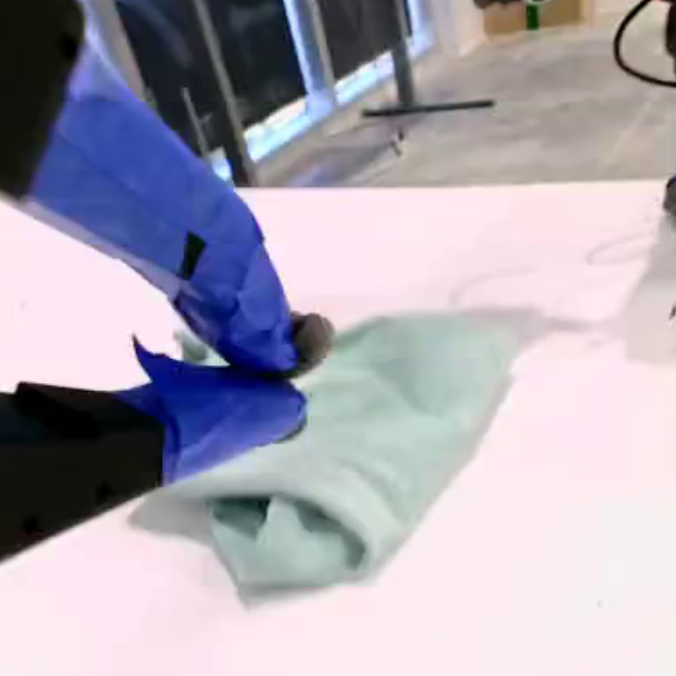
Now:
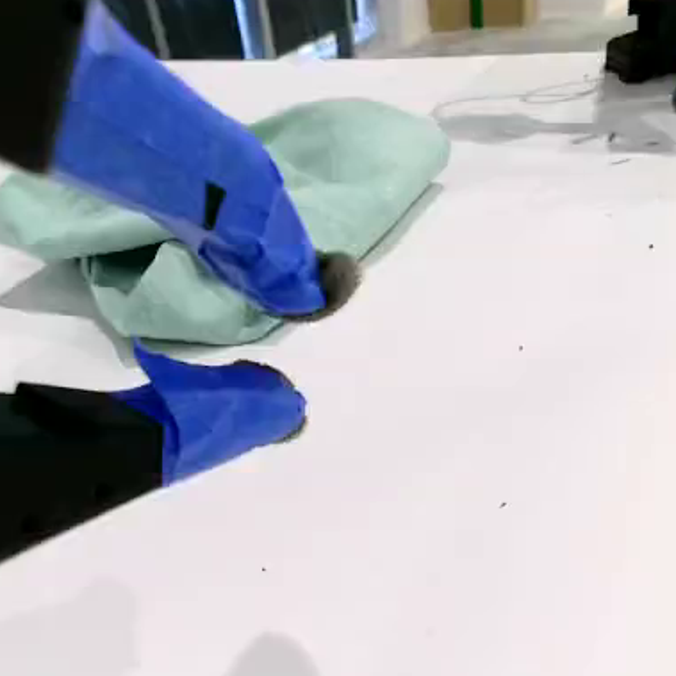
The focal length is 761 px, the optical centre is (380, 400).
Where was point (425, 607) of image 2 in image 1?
out of view
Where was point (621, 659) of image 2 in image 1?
out of view
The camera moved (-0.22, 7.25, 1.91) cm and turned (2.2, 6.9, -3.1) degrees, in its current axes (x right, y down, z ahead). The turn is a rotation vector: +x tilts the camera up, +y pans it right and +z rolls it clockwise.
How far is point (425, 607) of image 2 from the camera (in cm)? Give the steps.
Same point in image 1: out of view, so can't triangulate
Depth by eye ≈ 15.3 cm
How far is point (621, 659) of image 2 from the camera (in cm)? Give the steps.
Same point in image 1: out of view, so can't triangulate
Depth by eye ≈ 14.0 cm
